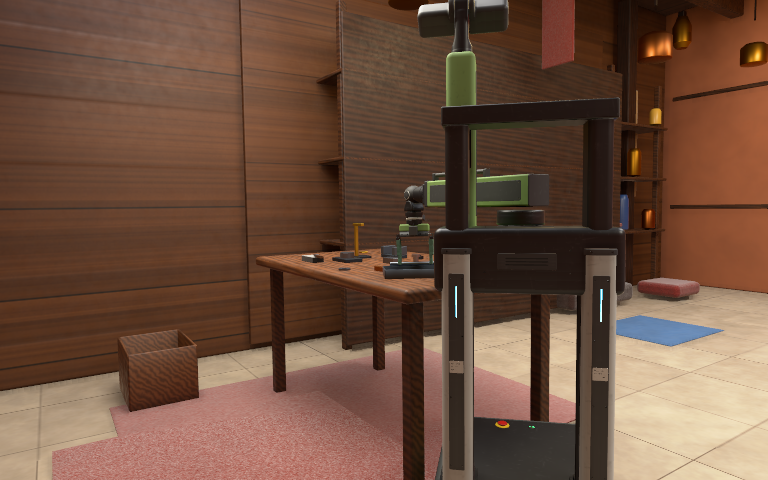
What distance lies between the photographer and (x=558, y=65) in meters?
4.677

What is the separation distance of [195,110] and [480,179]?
8.137ft

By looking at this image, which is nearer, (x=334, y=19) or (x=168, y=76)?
(x=168, y=76)

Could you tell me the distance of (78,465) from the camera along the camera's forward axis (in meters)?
2.050

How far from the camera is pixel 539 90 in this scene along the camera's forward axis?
14.942ft

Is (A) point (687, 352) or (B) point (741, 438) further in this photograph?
(A) point (687, 352)

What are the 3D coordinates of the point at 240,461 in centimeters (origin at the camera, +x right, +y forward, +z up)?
(-57.9, 206.6, -89.3)

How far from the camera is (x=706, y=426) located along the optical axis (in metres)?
2.356

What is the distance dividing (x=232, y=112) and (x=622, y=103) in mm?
4411

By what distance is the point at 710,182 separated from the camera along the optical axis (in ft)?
20.172

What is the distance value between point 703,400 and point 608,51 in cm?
446.7

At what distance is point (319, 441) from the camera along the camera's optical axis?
2233mm

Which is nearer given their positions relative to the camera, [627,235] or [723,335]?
[723,335]

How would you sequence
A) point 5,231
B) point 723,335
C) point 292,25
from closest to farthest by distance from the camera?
point 5,231
point 292,25
point 723,335

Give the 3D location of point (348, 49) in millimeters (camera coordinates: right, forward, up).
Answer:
(-242, 3492, 1299)

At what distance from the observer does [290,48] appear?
3.716m

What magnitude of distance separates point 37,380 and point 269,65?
2.481 meters

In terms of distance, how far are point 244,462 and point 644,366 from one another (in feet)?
8.200

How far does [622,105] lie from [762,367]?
11.491 ft

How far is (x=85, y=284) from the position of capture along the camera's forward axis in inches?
122.96

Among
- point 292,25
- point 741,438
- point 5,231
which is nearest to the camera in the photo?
point 741,438

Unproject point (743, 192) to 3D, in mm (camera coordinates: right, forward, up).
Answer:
(4114, 5862, 544)

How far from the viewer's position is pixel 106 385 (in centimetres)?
301.0
